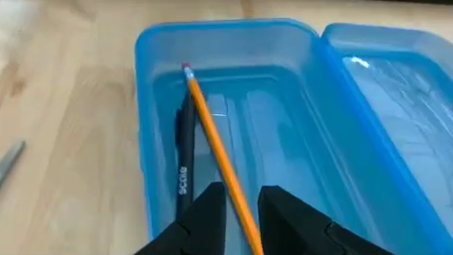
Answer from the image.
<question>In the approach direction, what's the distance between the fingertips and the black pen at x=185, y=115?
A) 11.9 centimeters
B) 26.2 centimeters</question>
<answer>A</answer>
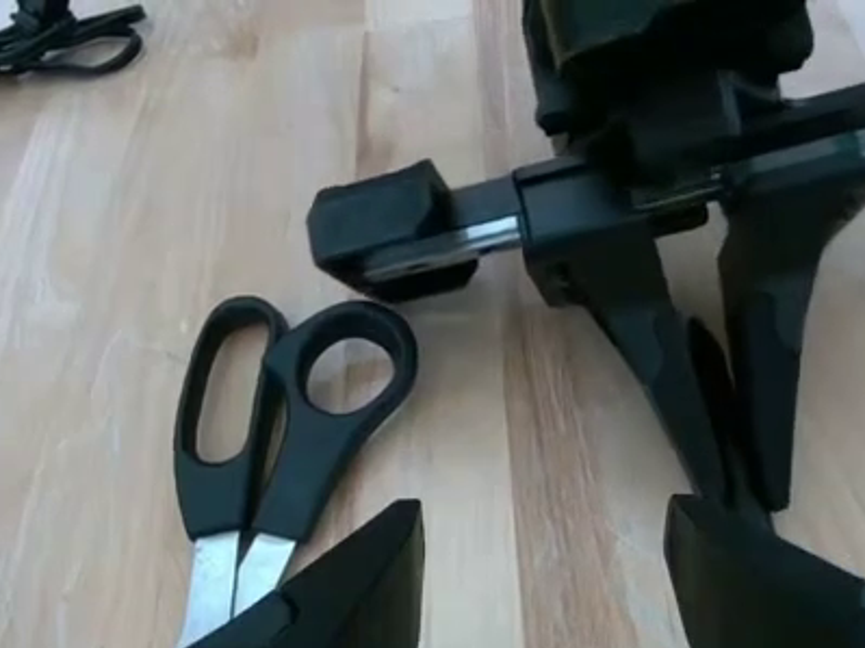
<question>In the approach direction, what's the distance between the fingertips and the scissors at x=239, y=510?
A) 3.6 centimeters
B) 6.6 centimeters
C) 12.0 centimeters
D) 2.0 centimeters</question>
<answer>B</answer>
